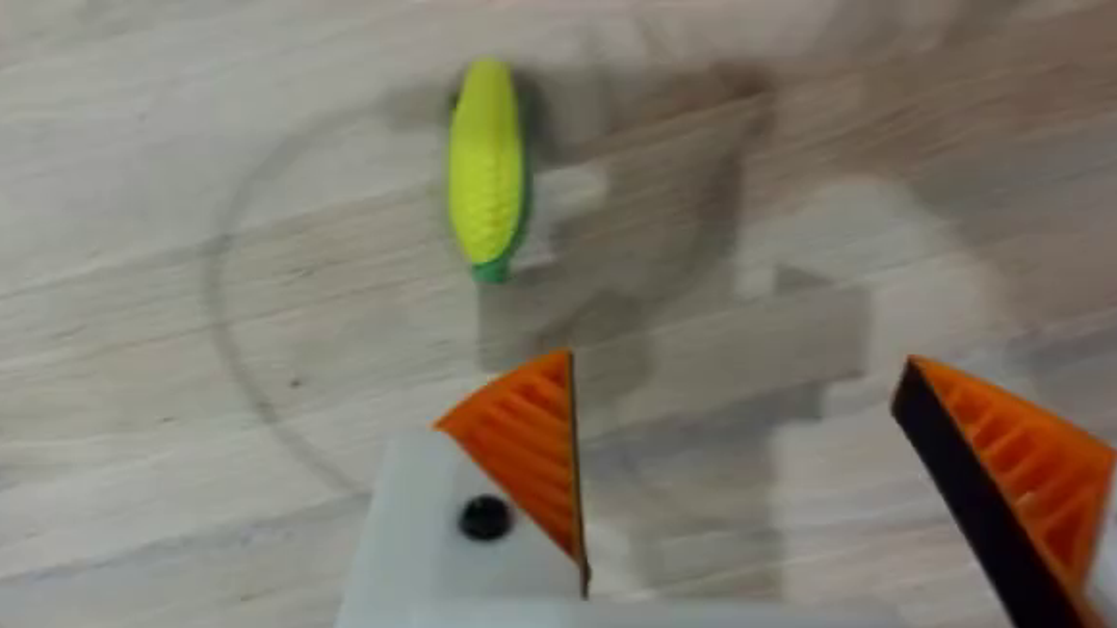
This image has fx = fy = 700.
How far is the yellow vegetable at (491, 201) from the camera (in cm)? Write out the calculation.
True span: about 9.2 cm
Opposite edges: (491, 58), (491, 282)
Apparent span = 282 - 58 = 224 px
Distance from the camera = focal length * true span / apparent span = 700 * 9.2 / 224 = 28.7 cm
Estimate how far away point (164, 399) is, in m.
0.34
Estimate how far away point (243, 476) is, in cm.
35.3
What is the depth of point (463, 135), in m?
0.29
